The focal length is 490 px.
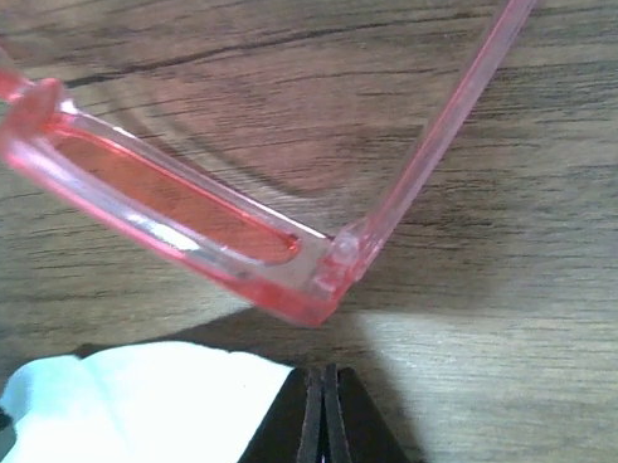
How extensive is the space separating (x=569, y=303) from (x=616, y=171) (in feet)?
0.095

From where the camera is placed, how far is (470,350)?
11.2cm

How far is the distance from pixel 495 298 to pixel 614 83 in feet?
0.158

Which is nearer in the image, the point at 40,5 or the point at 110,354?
the point at 40,5

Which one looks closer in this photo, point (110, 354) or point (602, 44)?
point (602, 44)

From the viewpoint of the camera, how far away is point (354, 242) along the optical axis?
108mm

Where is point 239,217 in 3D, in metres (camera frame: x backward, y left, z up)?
(-0.113, 0.016, 0.003)

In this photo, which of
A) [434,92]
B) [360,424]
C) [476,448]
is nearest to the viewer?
[360,424]

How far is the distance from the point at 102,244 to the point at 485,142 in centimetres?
9.4

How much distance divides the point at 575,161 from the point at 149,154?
91 mm

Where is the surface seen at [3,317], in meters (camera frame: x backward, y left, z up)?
(-0.141, 0.087, -0.025)

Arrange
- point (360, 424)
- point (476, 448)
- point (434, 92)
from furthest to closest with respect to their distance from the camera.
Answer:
point (476, 448) > point (434, 92) > point (360, 424)

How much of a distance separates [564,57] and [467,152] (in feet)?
0.079

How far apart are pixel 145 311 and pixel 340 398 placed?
0.069m

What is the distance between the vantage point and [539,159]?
9.5 cm

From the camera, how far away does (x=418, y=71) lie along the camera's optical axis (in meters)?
0.095

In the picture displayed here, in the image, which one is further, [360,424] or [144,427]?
[144,427]

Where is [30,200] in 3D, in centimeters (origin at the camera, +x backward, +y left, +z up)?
(-12.5, 7.1, 0.8)

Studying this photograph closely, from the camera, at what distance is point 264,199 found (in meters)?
0.111

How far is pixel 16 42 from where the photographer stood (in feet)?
0.365

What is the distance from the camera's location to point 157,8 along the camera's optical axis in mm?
102

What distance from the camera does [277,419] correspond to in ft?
0.236

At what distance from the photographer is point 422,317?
0.367ft
